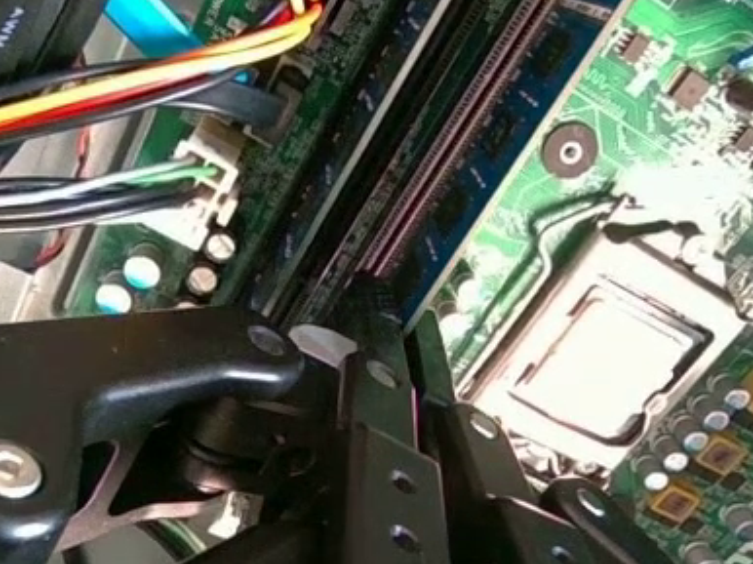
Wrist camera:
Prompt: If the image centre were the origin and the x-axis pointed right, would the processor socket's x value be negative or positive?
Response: Positive

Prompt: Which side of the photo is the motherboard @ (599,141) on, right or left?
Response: Right

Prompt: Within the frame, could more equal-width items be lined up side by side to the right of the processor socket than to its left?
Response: No

